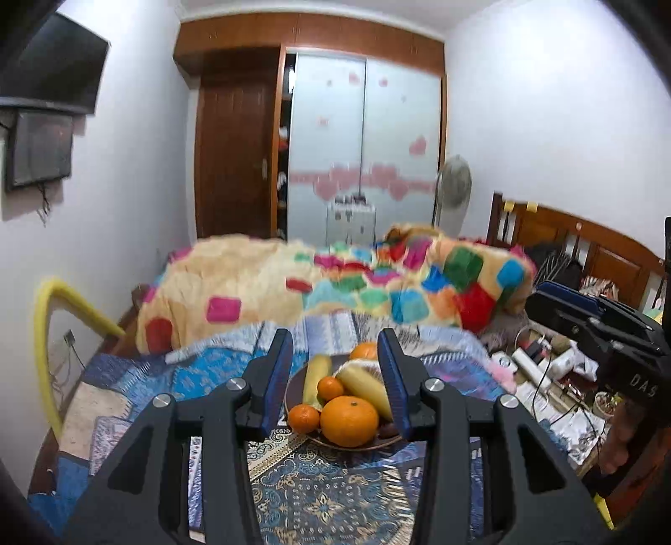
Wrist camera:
depth to point (253, 190) ... 2.52 m.
nearer the camera, point (354, 367) or point (325, 193) ... Point (354, 367).
camera depth of point (342, 165) ... 2.06 m.
camera range to point (288, 66) ... 1.68 m.
